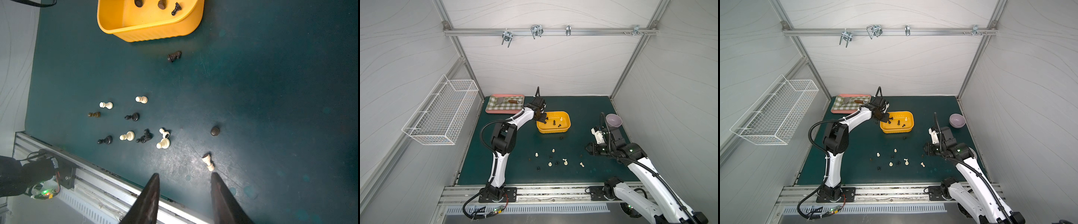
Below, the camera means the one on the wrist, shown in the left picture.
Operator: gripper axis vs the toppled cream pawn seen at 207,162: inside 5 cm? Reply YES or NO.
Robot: NO.
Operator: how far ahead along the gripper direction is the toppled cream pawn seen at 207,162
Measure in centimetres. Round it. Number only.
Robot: 11
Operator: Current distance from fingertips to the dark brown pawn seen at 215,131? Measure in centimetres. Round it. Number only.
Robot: 15
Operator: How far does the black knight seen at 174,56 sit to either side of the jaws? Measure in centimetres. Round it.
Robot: 2 left
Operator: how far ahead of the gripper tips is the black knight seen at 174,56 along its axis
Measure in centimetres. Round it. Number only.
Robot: 24
